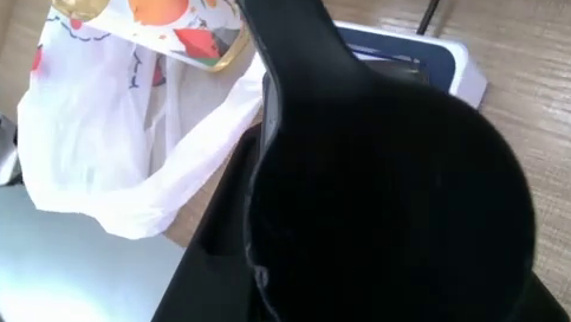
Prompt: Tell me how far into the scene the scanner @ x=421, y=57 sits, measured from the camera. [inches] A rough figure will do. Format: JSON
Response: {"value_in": 7}

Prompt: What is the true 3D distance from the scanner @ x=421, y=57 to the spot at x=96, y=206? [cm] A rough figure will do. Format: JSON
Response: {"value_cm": 24}

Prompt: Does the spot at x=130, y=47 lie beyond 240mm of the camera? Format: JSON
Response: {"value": true}

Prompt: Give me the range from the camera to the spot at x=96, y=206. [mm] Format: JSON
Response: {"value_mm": 277}

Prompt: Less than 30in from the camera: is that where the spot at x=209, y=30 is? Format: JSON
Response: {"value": true}

